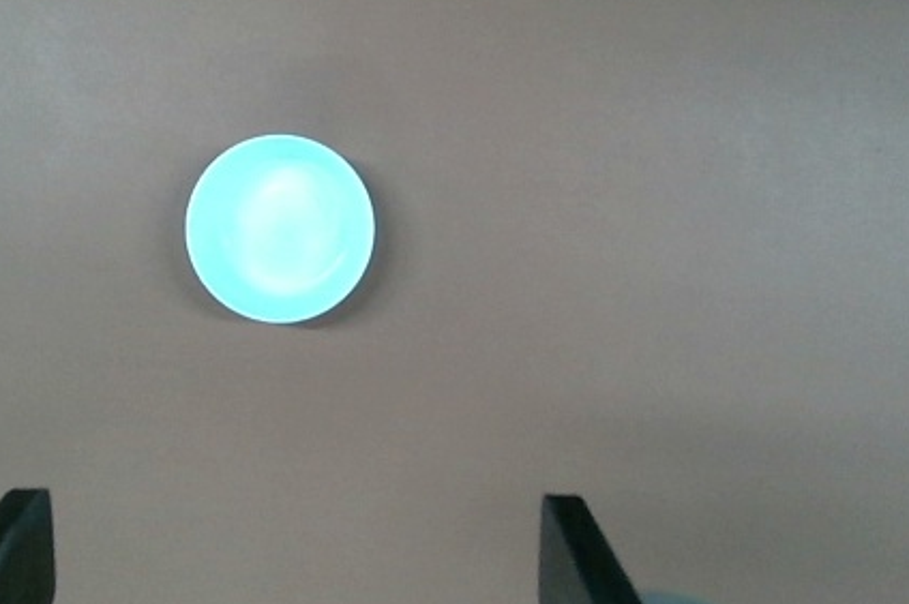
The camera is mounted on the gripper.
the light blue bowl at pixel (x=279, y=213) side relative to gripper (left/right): Left
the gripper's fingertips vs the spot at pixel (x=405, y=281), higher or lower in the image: Lower
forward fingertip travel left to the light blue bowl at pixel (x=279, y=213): 40.6cm
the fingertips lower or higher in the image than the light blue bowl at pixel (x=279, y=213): Lower
